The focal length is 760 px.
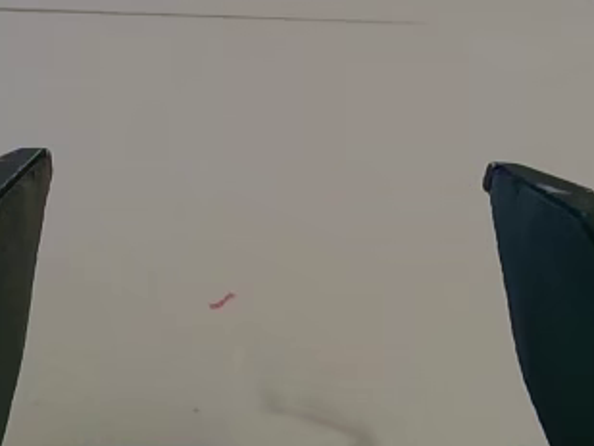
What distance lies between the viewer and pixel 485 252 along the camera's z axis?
0.872ft

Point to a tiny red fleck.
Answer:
[223,300]

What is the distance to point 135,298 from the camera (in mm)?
239

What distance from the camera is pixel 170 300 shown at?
240 millimetres

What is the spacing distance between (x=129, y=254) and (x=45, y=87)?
0.112 metres

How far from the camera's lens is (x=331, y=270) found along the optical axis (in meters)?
0.255

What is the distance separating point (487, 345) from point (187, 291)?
92 mm

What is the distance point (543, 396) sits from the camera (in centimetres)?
11.1

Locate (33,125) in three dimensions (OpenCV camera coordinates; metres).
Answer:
(-0.108, -0.039, 0.299)

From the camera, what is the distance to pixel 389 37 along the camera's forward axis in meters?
0.384

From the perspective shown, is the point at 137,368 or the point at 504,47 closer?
the point at 137,368

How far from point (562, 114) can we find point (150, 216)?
7.31 inches

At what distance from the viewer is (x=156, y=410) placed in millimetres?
209

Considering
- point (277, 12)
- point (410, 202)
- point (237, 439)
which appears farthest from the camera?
point (277, 12)

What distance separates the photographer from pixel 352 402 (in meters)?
0.216

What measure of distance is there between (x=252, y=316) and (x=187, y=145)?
3.63 inches

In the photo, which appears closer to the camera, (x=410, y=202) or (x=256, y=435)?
(x=256, y=435)

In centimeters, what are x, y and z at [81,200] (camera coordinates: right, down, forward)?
(-7.9, -0.8, 27.1)
